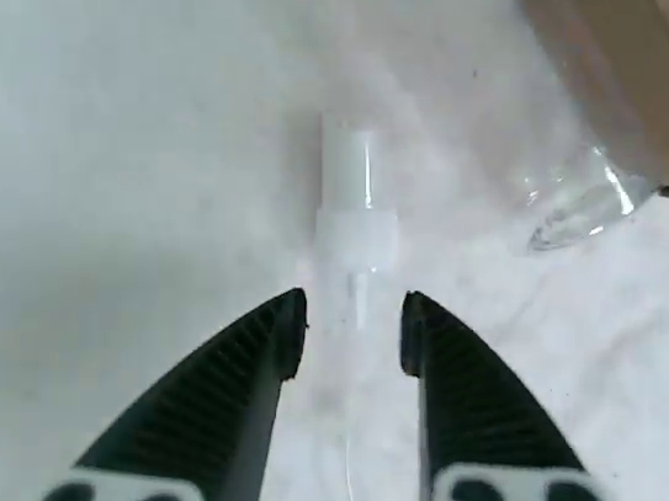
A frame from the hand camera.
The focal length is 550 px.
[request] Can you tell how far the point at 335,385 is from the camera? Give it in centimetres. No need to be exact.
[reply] 17
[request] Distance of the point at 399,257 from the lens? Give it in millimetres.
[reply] 174
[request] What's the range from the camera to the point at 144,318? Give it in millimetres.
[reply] 176
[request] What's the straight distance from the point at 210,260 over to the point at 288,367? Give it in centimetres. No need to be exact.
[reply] 6
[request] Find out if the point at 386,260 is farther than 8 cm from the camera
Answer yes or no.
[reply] Yes
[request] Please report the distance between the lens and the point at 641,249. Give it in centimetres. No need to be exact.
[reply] 17
